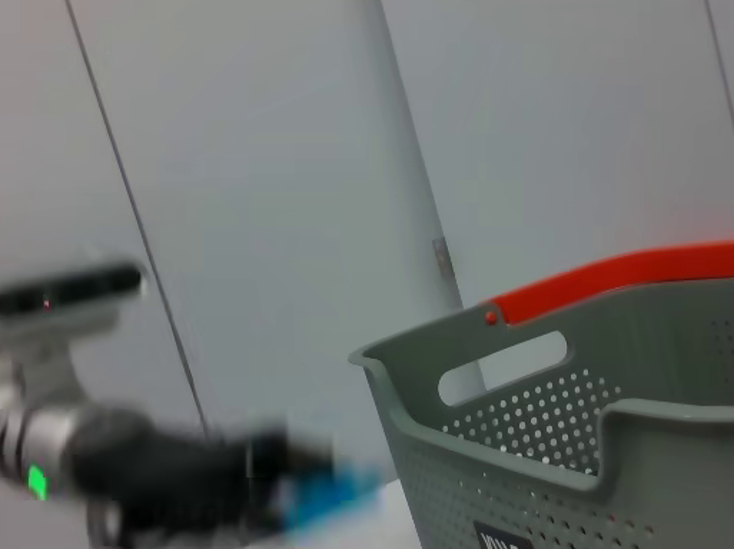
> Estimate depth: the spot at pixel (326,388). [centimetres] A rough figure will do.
The depth is 90 centimetres.
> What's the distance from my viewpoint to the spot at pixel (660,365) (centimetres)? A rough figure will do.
Roughly 65 centimetres from the viewpoint.
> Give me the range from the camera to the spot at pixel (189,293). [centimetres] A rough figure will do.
Its depth is about 85 centimetres.
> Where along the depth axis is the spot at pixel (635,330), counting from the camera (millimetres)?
654 millimetres.
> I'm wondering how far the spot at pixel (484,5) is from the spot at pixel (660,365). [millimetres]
Looks like 348 millimetres.
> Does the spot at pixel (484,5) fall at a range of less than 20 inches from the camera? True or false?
false
